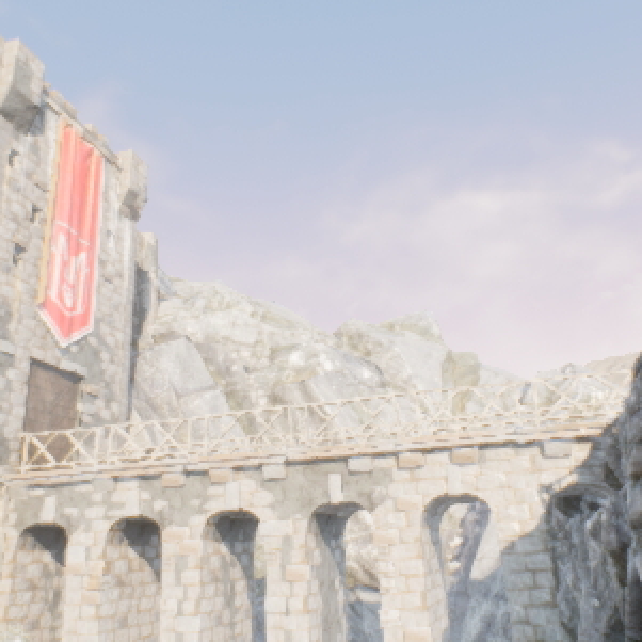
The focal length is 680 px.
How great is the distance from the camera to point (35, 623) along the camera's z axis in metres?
20.9

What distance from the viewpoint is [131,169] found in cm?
3005

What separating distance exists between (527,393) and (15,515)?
2885 centimetres

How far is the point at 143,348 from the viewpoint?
33.7 m

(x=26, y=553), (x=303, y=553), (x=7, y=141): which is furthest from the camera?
(x=7, y=141)

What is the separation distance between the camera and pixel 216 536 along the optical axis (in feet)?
65.0

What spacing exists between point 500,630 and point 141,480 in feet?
52.7

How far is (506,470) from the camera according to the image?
1717 cm

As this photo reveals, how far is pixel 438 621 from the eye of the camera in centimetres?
1817

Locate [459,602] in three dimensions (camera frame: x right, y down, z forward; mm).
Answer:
(5716, 11603, 28871)

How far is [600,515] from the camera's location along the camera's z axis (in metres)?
13.1

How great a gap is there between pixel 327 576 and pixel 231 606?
3.09 m

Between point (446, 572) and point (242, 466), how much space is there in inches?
635

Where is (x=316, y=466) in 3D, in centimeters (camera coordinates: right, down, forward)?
(-13, 387, 1856)

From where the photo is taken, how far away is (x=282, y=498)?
18560mm

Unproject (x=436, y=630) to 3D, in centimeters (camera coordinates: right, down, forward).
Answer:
(289, 778, 1764)

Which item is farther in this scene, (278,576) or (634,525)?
(278,576)

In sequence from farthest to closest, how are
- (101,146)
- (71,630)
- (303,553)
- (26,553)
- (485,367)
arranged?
1. (485,367)
2. (101,146)
3. (26,553)
4. (71,630)
5. (303,553)

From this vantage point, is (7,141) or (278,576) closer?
(278,576)

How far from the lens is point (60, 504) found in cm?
2040

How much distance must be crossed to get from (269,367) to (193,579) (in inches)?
800

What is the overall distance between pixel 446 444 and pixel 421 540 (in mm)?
2454

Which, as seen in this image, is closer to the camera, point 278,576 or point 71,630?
point 278,576
